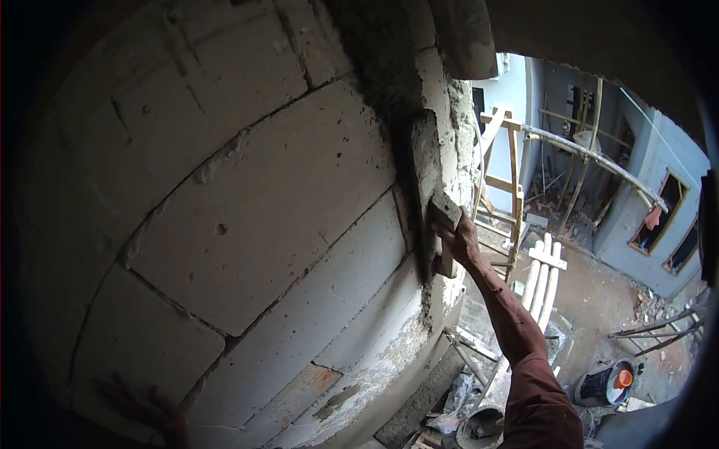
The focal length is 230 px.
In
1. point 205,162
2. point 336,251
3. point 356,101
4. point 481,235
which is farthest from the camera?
point 481,235

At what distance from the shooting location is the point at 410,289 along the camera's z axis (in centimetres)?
63.9

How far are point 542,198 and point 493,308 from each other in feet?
16.977

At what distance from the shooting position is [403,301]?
641 mm

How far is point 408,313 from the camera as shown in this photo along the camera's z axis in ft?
2.347

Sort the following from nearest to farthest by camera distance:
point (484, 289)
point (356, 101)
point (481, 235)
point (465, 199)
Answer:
point (356, 101) → point (484, 289) → point (465, 199) → point (481, 235)

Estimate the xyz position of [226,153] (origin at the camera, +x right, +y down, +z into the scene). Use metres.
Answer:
(-0.132, -0.071, 0.183)

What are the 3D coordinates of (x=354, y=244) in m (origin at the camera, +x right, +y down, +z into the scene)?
(-0.018, 0.026, 0.378)

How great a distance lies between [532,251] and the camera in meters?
1.411

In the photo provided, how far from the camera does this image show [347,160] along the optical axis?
0.301 m

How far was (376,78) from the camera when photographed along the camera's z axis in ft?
0.830

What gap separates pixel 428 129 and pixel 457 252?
0.244 metres

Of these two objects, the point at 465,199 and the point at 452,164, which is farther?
the point at 465,199

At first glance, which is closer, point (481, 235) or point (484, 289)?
point (484, 289)

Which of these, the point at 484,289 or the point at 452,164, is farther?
the point at 452,164

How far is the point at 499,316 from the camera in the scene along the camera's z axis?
1.187ft

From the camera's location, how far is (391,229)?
0.440m

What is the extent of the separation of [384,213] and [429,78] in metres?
0.276

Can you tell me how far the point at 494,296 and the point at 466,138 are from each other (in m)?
0.406

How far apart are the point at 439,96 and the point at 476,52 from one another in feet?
0.540

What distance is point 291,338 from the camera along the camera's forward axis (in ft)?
1.146

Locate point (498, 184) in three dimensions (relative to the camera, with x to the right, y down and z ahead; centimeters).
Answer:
(112.4, -37.2, 168.9)

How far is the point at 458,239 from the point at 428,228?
0.231 ft
